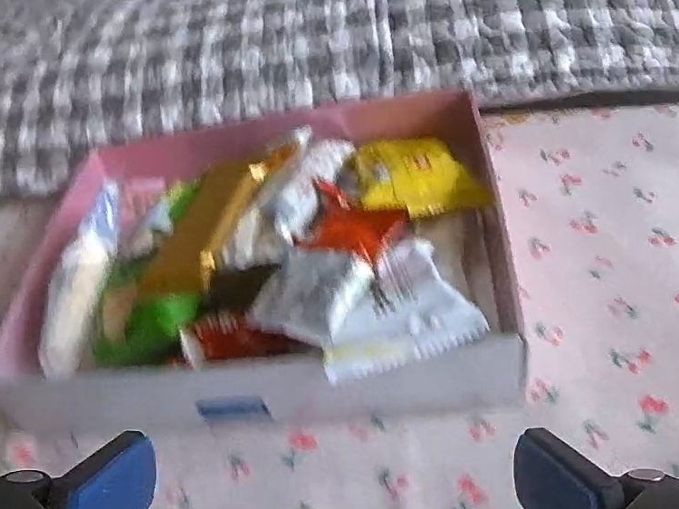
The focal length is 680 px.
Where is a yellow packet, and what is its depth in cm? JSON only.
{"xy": [417, 177], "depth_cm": 34.5}
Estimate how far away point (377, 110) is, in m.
0.401
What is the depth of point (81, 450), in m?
0.311
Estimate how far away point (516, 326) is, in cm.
26.0
